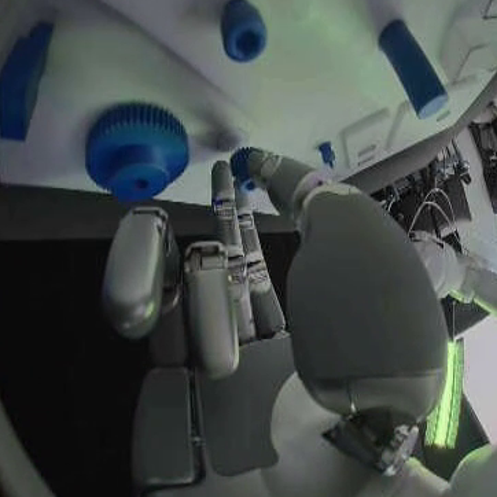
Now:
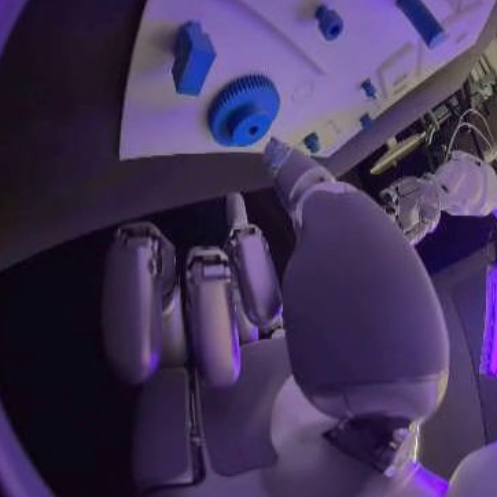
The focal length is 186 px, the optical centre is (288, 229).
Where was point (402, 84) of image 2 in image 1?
[370, 155]
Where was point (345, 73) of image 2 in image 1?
[295, 128]
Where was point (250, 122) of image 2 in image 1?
[138, 172]
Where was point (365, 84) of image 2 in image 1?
[323, 147]
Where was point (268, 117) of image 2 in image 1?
[165, 172]
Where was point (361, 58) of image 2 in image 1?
[319, 113]
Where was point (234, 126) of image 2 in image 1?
[115, 171]
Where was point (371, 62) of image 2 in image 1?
[333, 122]
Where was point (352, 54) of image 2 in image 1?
[305, 104]
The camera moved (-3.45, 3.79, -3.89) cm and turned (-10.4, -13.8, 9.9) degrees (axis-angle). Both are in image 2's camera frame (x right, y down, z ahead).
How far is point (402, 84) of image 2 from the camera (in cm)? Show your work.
Same point in image 1: (370, 155)
Lens distortion: too large to triangulate
Depth by eye ~ 22.4 cm
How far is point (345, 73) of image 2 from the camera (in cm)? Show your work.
Same point in image 1: (295, 128)
Lens distortion: too large to triangulate
Depth by eye ~ 16.1 cm
